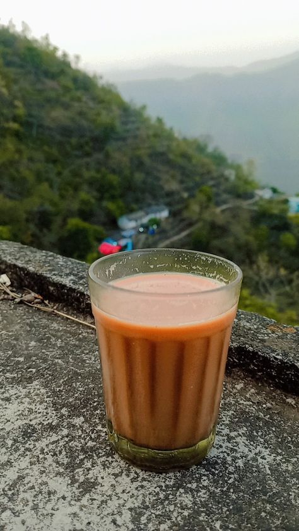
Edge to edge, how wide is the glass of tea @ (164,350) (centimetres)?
About 5.7 cm across.
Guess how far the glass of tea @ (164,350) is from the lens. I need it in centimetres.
The camera is 26.0 cm from the glass of tea @ (164,350).
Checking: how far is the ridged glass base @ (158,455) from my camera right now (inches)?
Looks like 10.8 in.
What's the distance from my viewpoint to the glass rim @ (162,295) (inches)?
The camera is 10.0 in from the glass rim @ (162,295).
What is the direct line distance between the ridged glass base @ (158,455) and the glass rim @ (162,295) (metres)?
Roughly 0.076 m.
